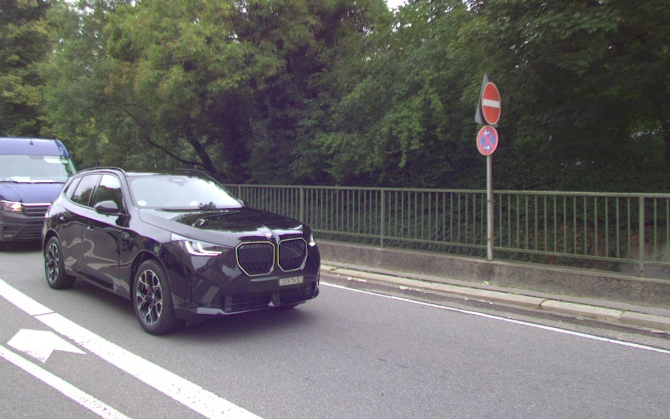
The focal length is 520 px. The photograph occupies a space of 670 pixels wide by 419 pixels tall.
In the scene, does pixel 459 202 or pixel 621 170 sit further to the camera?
pixel 459 202

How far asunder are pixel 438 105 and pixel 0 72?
36.1 meters

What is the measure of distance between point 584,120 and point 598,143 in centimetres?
61

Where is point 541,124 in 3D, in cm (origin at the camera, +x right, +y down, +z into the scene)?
(480, -197, 1275)

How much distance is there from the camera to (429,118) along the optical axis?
46.6ft

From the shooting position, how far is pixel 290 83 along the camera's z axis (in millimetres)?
17051

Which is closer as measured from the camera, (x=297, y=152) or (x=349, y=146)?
(x=349, y=146)

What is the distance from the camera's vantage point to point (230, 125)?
2183cm

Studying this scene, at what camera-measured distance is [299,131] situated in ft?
55.3

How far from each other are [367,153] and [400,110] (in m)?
1.57

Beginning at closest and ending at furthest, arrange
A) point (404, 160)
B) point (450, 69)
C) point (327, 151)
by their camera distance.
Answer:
point (450, 69), point (404, 160), point (327, 151)

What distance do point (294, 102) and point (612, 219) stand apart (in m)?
9.73

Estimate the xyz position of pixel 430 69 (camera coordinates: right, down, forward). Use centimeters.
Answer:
(245, -353, 1361)

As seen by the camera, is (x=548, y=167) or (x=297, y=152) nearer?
(x=548, y=167)

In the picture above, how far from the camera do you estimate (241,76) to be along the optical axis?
1381cm

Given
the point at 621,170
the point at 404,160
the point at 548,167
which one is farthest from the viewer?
the point at 404,160

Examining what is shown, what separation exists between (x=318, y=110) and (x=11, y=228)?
9.84 metres

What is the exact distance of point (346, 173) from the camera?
52.8ft

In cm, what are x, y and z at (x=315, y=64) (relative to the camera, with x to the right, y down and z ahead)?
(-65, -487, 1770)

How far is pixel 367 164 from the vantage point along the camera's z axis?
57.1 ft

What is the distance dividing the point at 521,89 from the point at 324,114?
656 centimetres

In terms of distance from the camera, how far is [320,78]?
58.8ft

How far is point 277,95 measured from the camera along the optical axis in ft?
55.5
